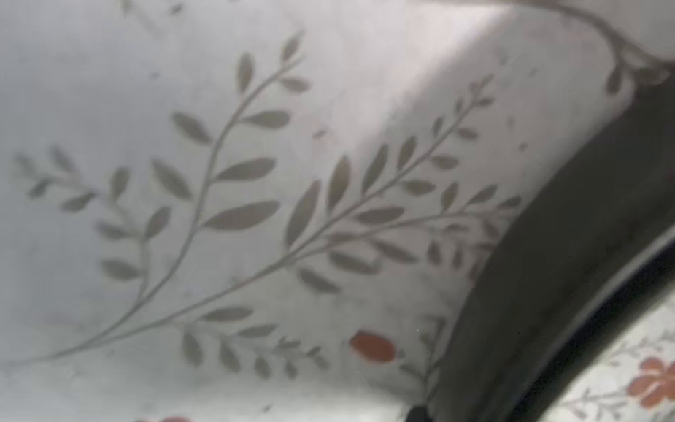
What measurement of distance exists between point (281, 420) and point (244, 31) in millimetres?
73

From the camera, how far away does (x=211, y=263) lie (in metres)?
0.10

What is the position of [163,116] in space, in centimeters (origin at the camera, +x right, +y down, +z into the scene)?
(-2.7, -1.5, 8.8)

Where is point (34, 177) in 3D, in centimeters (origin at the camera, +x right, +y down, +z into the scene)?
(-4.8, -0.6, 9.5)

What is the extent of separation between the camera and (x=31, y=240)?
100mm

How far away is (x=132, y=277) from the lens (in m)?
0.10

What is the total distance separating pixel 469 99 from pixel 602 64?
23mm

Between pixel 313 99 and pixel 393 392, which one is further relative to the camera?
pixel 393 392

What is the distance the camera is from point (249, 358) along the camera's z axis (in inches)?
4.16

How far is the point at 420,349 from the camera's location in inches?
3.96

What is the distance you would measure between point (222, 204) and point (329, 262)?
0.02 meters

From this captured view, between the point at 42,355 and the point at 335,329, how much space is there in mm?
54

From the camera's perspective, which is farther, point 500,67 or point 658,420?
point 658,420

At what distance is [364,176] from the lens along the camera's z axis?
8.7 centimetres

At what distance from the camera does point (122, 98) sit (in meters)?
0.09

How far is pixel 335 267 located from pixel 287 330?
1.6 centimetres

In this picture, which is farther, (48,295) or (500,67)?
(48,295)

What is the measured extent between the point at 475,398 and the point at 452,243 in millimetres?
27

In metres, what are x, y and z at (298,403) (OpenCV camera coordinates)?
(-0.006, 0.036, 0.109)

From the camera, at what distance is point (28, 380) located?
0.370 feet

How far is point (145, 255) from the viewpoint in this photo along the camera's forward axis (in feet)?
0.32
